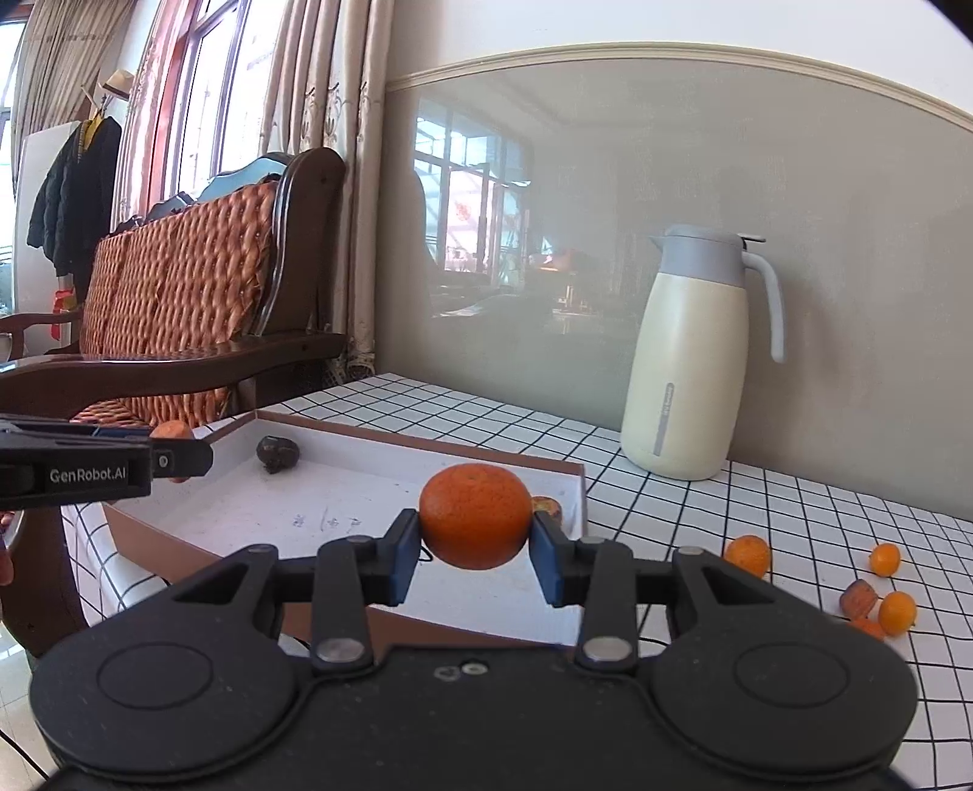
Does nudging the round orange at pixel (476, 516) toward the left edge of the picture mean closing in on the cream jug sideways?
no
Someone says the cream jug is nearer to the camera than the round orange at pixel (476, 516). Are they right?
no
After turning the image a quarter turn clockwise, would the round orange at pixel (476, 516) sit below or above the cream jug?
above
